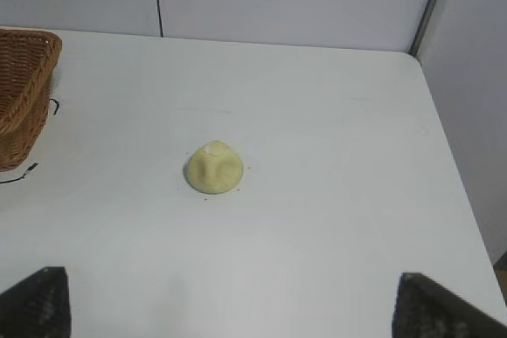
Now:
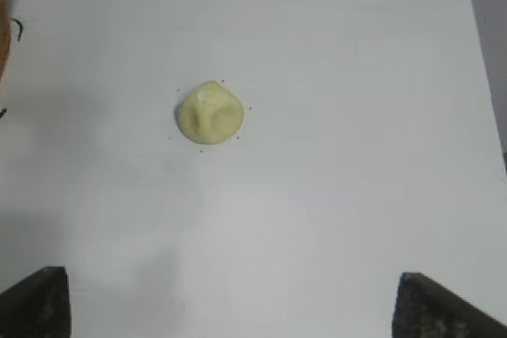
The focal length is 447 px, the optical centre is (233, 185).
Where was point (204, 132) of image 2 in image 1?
[210, 180]
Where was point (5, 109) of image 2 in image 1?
[36, 164]
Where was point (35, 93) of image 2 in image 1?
[63, 152]
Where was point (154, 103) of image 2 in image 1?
[166, 162]
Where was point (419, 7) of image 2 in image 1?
[389, 104]
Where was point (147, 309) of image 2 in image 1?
[148, 327]
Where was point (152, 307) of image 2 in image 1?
[153, 326]
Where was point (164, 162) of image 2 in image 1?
[172, 207]
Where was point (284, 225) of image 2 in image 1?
[280, 259]
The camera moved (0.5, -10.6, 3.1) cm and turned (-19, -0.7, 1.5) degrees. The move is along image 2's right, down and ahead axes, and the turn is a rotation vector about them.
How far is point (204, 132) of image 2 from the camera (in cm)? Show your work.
Match in image 1: (210, 180)
Lens distortion: small
Corrected for the turn = (210, 180) rotated by (19, 0.7, -1.5) degrees = (212, 26)
Parallax in y = 26 - 132 = -106 px
Pixels from centre = 26 - 185 = -159 px
Depth = (focal length * move down - pixels from centre * move ahead) / parallax = (447 * (-10.6) - (-159) * 3.1) / (-106) = (-4738.2 - (-492.9)) / (-106) = -4245.3 / (-106) = 40.1 cm
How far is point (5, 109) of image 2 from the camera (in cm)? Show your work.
Match in image 1: (36, 164)
Lens distortion: small
Corrected for the turn = (36, 164) rotated by (19, 0.7, -1.5) degrees = (26, 13)
Parallax in y = 13 - 109 = -96 px
Pixels from centre = 13 - 185 = -172 px
Depth = (focal length * move down - pixels from centre * move ahead) / parallax = (447 * (-10.6) - (-172) * 3.1) / (-96) = (-4738.2 - (-533.2)) / (-96) = -4205 / (-96) = 43.8 cm
